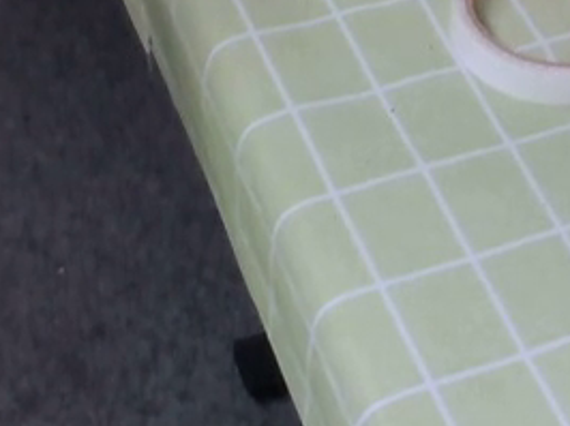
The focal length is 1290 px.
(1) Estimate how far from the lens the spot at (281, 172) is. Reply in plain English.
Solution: Looking through the camera, the spot at (281, 172) is about 54.8 centimeters away.
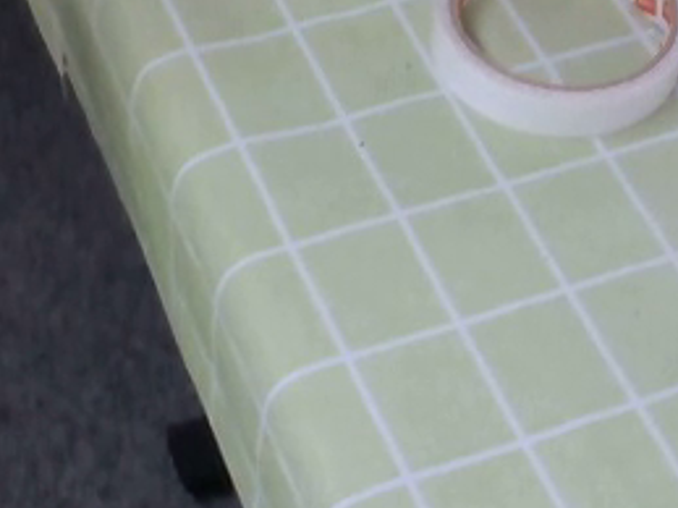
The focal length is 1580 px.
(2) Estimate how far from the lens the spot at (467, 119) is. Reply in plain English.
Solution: Looking through the camera, the spot at (467, 119) is about 57.5 centimeters away.
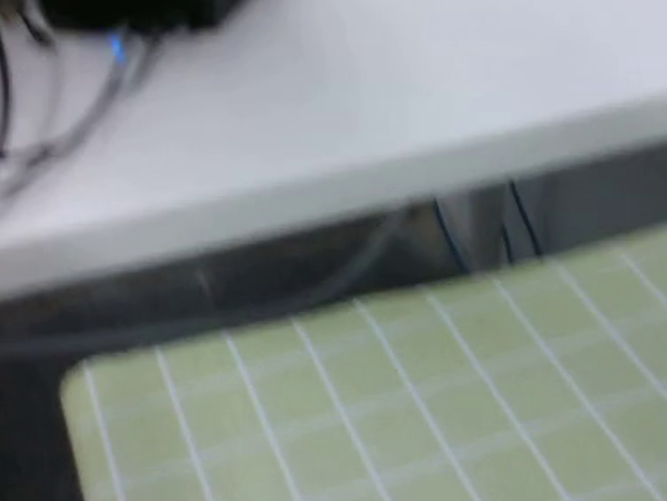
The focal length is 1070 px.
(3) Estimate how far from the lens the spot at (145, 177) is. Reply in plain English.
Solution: Looking through the camera, the spot at (145, 177) is about 59.7 centimeters away.
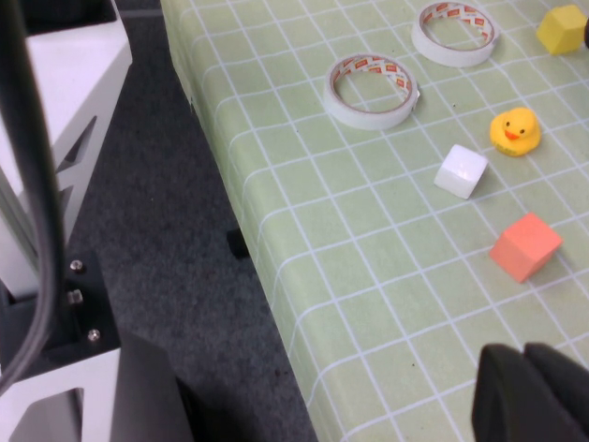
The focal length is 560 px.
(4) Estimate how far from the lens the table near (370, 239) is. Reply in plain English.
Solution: Looking through the camera, the table near (370, 239) is about 49.9 centimeters away.
